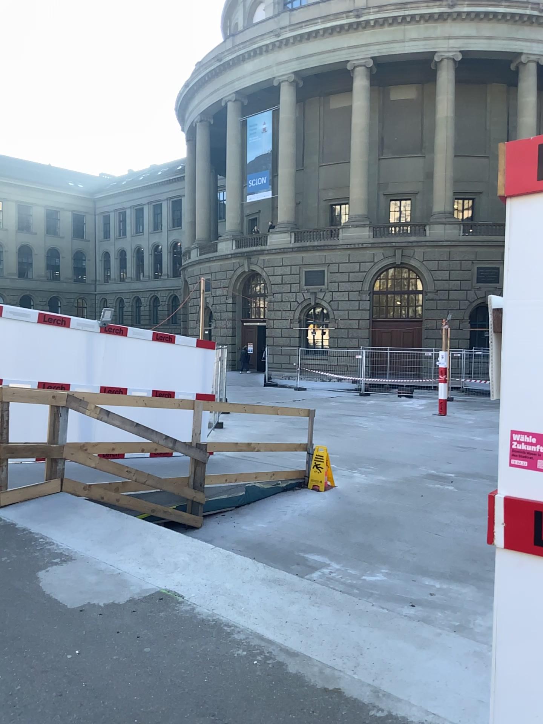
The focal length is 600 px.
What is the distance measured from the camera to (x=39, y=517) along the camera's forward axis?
4.77 metres

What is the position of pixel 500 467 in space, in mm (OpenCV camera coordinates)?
(647, 316, 1684)

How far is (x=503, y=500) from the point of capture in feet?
5.47

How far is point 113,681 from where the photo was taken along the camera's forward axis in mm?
2654

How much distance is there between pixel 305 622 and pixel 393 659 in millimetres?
523

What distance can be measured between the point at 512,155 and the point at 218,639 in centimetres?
256

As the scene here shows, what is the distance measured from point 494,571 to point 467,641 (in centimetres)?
149

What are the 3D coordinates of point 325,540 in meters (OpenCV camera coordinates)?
(0.39, 1.33, 4.28)

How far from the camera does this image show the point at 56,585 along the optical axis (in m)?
3.61

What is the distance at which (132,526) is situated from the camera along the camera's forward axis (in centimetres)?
464

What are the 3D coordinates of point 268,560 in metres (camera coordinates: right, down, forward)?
(-0.01, 1.37, 3.99)

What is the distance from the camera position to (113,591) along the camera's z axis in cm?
354

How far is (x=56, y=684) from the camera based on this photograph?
2.63 meters

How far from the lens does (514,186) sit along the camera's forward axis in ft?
5.32

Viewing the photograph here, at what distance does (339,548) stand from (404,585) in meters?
0.65

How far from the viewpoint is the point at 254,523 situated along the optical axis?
4.70m
